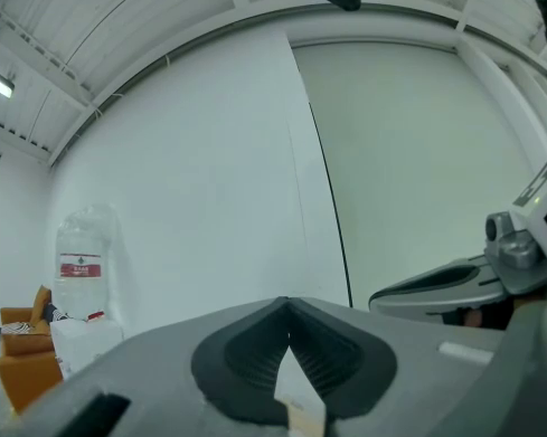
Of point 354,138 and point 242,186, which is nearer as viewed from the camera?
point 242,186

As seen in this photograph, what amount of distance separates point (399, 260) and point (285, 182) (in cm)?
53.9

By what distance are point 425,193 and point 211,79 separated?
1290mm

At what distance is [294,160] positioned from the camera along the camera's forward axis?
555 mm

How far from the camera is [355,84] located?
78.6 centimetres

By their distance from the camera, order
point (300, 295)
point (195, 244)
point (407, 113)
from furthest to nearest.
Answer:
point (407, 113) → point (195, 244) → point (300, 295)

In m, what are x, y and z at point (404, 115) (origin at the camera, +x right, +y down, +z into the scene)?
(0.702, -0.567, 0.678)

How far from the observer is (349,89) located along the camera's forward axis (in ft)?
2.573

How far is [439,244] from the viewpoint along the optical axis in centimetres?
52.9

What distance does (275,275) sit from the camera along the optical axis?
48.3 cm

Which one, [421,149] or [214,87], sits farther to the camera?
[214,87]

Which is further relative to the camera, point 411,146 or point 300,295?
point 411,146

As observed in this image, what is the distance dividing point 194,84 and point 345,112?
0.927 m

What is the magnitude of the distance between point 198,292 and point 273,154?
545mm

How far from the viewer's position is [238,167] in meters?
0.602

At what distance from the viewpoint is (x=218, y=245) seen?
1.804 feet

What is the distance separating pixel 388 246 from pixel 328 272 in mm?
332

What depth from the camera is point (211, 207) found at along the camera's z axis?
589mm

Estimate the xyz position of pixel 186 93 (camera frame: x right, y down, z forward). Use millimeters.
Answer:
(-545, -759, 839)

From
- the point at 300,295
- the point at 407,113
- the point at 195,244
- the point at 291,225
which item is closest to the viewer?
the point at 300,295

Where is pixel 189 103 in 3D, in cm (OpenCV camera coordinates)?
(-48.0, -64.1, 79.5)

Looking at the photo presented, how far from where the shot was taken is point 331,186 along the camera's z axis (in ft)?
2.263

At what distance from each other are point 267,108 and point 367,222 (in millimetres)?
633
